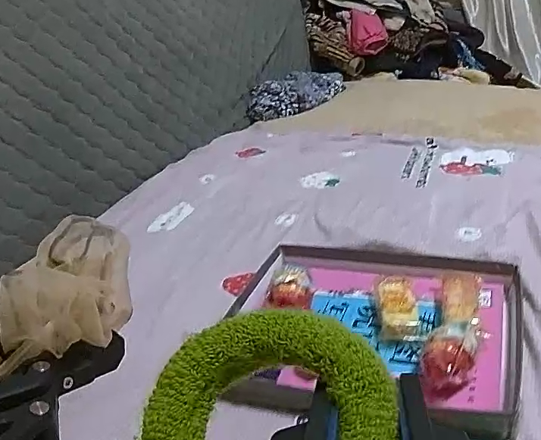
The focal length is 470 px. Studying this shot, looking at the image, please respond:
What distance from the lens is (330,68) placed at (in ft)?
6.02

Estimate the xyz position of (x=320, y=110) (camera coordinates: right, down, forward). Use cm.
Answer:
(14.1, -33.3, 138.2)

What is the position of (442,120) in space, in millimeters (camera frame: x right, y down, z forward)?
(440, -268, 1143)

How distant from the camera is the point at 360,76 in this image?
1.85 meters

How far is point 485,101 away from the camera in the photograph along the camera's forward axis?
4.255 feet

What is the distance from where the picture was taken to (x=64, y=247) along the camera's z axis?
0.632ft

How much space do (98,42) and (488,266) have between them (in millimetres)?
904

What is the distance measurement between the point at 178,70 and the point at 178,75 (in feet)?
0.04

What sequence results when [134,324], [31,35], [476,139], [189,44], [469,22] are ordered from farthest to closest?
[469,22] → [189,44] → [476,139] → [31,35] → [134,324]

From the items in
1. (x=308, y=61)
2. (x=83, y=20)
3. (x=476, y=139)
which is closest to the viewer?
(x=83, y=20)

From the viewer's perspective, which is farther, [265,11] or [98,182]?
[265,11]

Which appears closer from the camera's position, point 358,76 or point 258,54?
point 258,54

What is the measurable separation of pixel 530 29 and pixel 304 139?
1.81 m

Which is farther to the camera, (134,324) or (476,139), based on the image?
(476,139)

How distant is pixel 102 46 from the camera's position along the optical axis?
3.125ft

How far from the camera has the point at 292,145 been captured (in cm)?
102.8

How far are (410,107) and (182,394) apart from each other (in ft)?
4.30

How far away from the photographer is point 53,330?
0.542 ft

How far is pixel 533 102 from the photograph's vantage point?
49.79 inches

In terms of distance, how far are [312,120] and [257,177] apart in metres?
0.47

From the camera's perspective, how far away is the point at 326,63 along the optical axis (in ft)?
6.04

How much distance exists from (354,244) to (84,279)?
47.1 centimetres

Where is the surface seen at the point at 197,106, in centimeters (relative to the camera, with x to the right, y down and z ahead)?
(-20.6, -30.7, 123.5)
